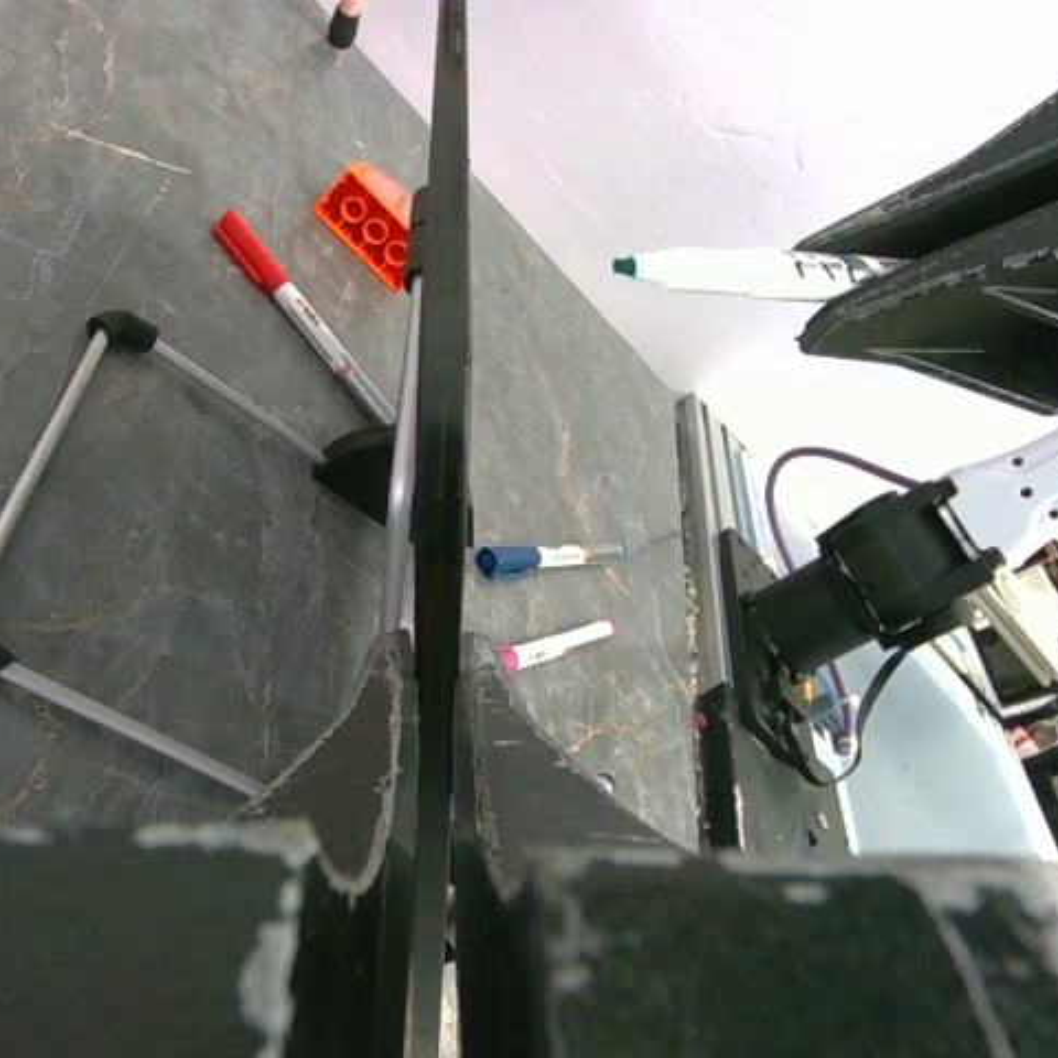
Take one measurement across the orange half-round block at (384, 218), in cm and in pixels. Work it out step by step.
Actual size ~ 4.2 cm
Edge pixels: (352, 251), (408, 195)
Apparent size = sqrt((408 - 352)**2 + (251 - 195)**2) = 79 px
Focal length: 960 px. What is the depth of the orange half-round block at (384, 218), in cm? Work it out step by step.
Depth = focal length * actual size / apparent size = 960 * 4.2 / 79 = 51.0 cm
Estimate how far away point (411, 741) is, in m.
0.102
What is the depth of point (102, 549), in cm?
28.2
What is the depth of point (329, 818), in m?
0.079
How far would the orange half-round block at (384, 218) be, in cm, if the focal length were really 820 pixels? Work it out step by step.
Depth = focal length * actual size / apparent size = 820 * 4.2 / 79 = 43.6 cm
